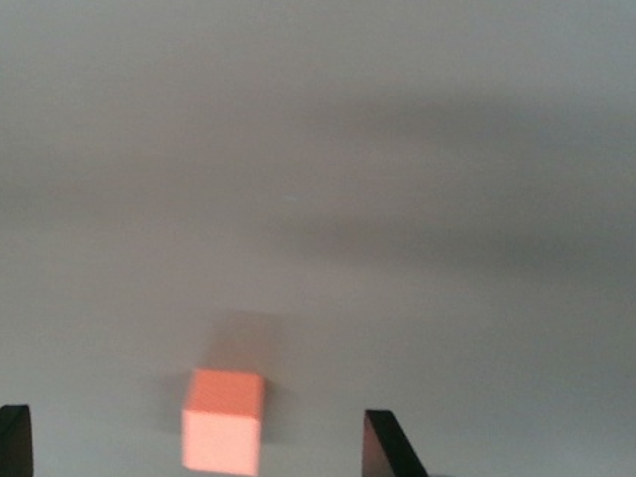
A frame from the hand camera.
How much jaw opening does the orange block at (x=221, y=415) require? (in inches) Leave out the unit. 2.6
